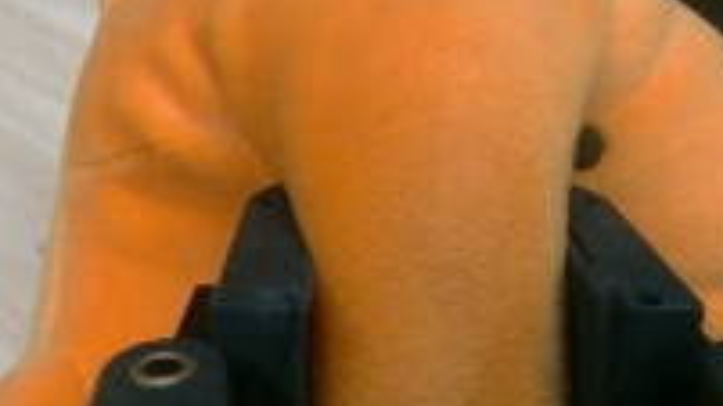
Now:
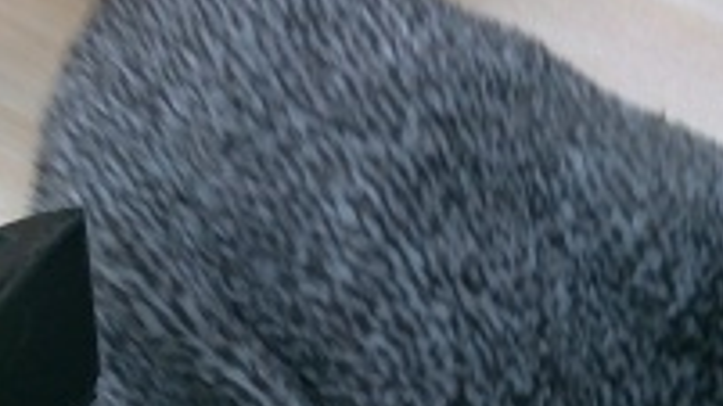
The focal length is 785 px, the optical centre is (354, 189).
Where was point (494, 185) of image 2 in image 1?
out of view
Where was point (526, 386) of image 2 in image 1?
out of view
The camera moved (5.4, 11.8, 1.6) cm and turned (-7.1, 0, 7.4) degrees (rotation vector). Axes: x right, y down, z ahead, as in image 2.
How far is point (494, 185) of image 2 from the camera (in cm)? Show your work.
Same point in image 1: out of view, so can't triangulate
Estimated depth: about 9.0 cm
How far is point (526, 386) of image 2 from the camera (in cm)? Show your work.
Same point in image 1: out of view, so can't triangulate
Estimated depth: about 8.5 cm
